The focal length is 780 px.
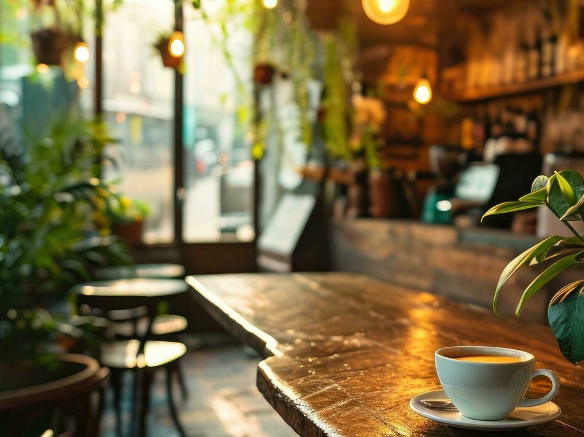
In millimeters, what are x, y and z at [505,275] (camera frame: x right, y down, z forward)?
(281, 75, 1017)

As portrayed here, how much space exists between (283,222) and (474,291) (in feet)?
8.53

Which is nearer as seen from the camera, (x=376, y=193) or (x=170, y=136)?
(x=376, y=193)

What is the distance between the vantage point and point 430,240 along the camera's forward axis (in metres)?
4.36

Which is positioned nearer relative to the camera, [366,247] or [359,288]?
[359,288]

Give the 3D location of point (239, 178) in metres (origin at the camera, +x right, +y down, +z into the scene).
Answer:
(-0.44, -0.34, 6.80)

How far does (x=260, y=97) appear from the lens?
679 centimetres

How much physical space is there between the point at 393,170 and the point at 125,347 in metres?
2.23

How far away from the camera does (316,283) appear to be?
2708 millimetres

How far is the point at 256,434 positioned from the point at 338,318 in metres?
2.21

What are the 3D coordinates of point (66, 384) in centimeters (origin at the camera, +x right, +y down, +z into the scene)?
(-72, 54, 261)

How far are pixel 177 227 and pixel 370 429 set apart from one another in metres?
5.56

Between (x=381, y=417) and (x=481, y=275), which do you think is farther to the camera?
(x=481, y=275)

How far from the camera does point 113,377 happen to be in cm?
431

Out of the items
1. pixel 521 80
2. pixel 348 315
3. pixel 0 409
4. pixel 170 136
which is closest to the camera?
pixel 348 315

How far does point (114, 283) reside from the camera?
4287mm

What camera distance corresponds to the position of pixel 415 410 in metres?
1.08

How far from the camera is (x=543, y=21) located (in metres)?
4.97

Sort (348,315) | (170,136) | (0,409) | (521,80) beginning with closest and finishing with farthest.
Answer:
(348,315), (0,409), (521,80), (170,136)

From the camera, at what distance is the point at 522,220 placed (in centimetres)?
369

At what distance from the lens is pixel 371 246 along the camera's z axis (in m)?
5.22

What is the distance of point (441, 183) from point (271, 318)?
3.39m

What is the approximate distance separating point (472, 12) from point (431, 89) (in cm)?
68
